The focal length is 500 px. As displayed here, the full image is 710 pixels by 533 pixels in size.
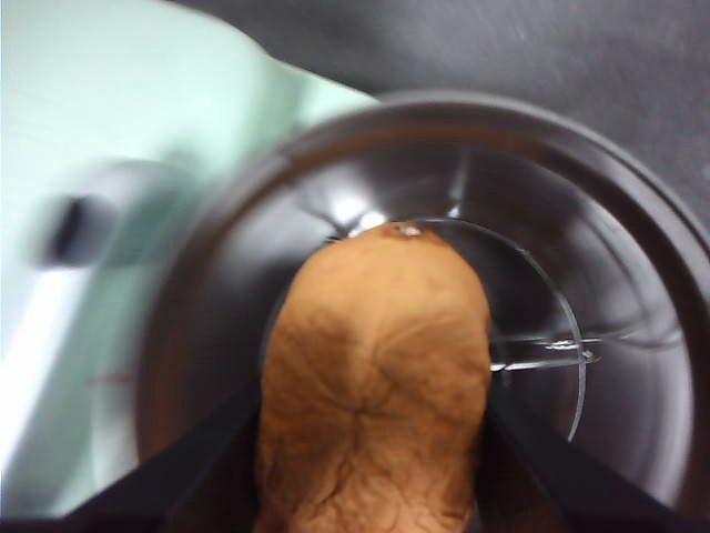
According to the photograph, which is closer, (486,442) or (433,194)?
(486,442)

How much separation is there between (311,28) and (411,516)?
0.862 feet

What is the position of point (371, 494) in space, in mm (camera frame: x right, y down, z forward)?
(1, 36, 80)

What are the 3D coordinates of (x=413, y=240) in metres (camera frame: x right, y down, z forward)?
(0.009, -0.005, 0.093)

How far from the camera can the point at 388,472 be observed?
0.080 metres

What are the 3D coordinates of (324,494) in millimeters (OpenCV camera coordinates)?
(-6, 37, 80)

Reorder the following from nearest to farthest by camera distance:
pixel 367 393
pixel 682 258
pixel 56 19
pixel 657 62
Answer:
pixel 367 393 < pixel 682 258 < pixel 56 19 < pixel 657 62

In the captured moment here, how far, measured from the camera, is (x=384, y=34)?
27.1cm

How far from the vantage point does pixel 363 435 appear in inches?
3.21

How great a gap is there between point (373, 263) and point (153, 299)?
0.076m

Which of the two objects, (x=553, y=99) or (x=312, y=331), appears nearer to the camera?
(x=312, y=331)

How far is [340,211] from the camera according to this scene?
0.527 ft

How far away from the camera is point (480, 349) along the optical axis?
0.088m

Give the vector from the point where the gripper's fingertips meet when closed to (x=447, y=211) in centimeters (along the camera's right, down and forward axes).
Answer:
(2.7, -4.7, 4.2)

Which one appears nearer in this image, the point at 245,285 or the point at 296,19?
the point at 245,285

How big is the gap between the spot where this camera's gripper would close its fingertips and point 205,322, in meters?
0.055

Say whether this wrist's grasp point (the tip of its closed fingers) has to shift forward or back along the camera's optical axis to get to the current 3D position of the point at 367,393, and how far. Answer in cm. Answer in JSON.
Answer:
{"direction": "back", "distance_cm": 3.9}

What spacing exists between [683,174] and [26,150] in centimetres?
29.8

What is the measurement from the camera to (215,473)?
0.081m

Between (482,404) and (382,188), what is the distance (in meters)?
0.086

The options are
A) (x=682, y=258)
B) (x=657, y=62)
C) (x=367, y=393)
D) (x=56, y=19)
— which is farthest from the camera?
(x=657, y=62)

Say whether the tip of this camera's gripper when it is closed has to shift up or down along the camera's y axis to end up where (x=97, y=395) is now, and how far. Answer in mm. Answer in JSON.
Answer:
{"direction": "down", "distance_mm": 19}

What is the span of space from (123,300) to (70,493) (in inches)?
3.06

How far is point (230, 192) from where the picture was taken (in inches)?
5.70

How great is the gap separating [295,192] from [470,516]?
3.98 inches

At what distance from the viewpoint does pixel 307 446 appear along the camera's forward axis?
0.271 ft

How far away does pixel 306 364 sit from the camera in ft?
0.291
